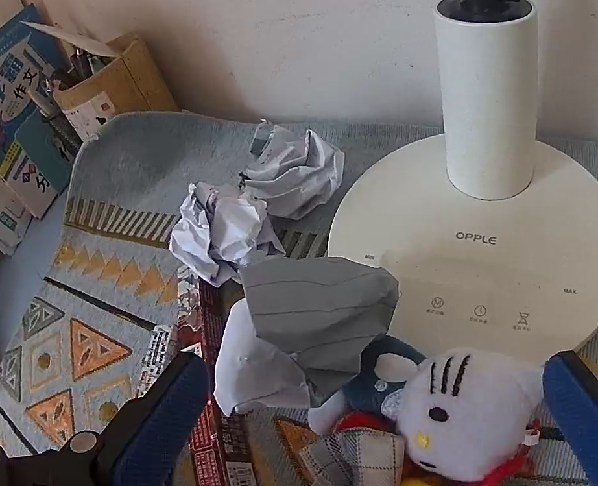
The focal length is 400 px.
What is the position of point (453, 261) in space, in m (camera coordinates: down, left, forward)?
(0.009, -0.070, 0.172)

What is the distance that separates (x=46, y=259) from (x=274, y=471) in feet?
0.964

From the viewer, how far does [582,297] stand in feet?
0.450

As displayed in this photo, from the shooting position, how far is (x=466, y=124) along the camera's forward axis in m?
0.160

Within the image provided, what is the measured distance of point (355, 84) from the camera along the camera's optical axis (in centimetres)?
25.9

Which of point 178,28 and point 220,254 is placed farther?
point 178,28

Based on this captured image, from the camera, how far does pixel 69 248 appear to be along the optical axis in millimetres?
310

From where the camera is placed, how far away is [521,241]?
164 mm

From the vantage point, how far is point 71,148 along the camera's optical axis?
0.401m

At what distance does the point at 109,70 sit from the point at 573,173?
1.025 ft

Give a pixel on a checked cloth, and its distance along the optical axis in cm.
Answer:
(367, 470), 11.8 cm

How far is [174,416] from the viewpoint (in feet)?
0.289

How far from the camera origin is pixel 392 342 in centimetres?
13.5

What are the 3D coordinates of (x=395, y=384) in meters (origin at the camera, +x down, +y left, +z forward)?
(0.049, -0.032, 0.130)

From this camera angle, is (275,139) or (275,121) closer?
(275,139)

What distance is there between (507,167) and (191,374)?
162 millimetres

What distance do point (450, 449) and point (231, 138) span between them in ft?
0.884

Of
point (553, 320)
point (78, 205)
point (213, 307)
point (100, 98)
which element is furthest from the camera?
point (78, 205)
